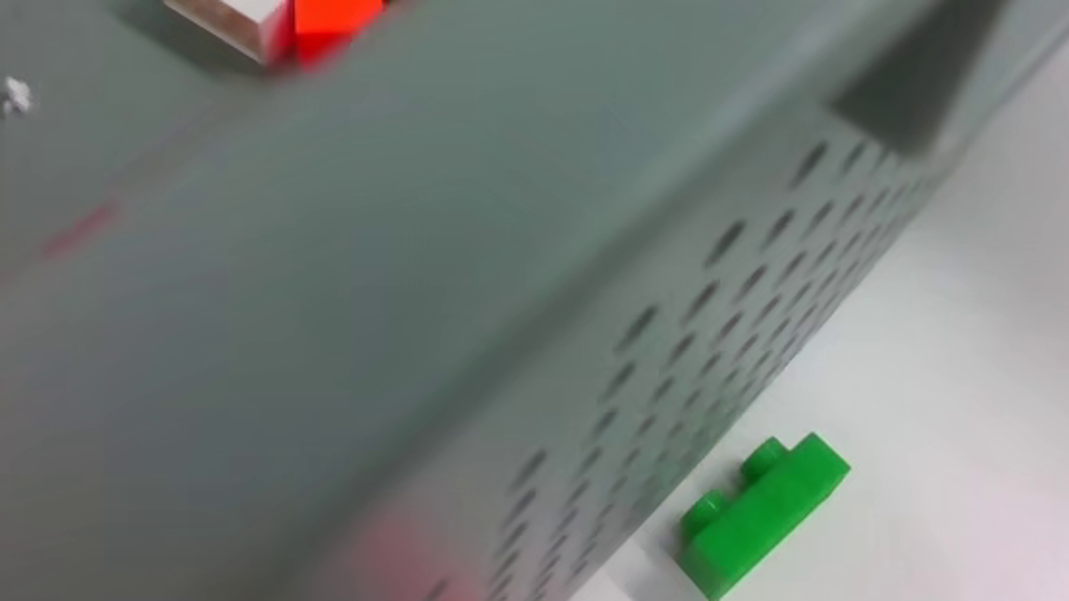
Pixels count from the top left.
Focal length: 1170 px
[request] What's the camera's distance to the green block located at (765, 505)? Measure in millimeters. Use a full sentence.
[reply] Along the camera's viewing axis, the green block located at (765, 505) is 208 mm out.
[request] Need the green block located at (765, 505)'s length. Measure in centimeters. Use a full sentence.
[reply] Taking its longest dimension, the green block located at (765, 505) measures about 3.4 cm.
